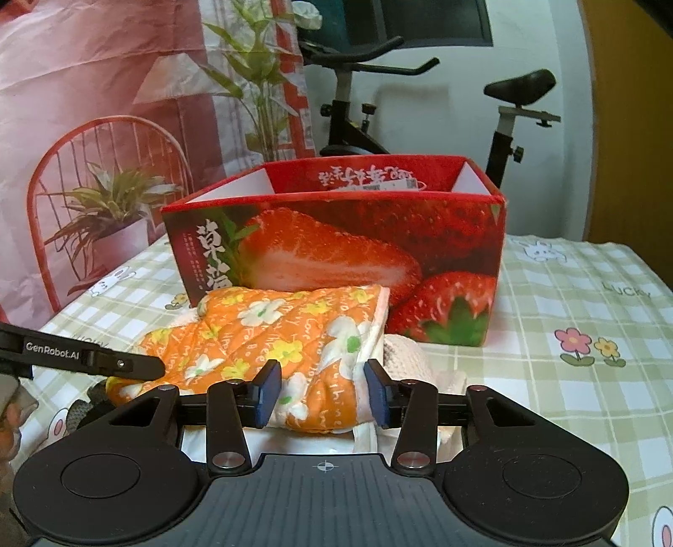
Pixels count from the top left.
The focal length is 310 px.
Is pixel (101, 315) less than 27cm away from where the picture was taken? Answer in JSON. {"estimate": false}
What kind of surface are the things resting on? A green and white checked cloth
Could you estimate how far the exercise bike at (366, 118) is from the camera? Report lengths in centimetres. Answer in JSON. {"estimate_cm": 96.8}
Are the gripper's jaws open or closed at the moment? The gripper's jaws are open.
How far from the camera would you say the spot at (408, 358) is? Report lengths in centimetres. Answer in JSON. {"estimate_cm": 16.1}
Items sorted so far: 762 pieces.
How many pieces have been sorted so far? So far, 762 pieces have been sorted.
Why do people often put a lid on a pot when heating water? A lid keeps the heat in, so the water boils sooner.
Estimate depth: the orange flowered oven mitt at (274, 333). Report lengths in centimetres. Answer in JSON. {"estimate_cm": 17.2}
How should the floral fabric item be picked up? Pinch a fold of the fabric gently and lift it slowly so it doesn't snag or slip.
